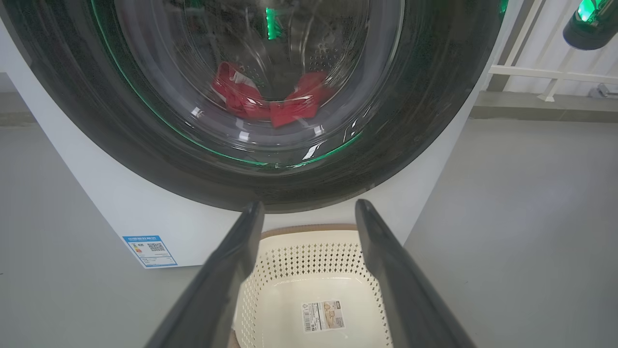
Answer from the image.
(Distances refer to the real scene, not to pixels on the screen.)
distance point x=377, y=89 to point x=108, y=33 = 12.2 in
measured distance point x=198, y=188 to point x=71, y=17 = 8.7 in
viewer distance to point x=377, y=89 = 12.2 in
point x=108, y=33 depth estimate = 9.1 in
lens-to-point x=345, y=42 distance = 12.8 in
point x=71, y=17 range from camera = 8.0 in
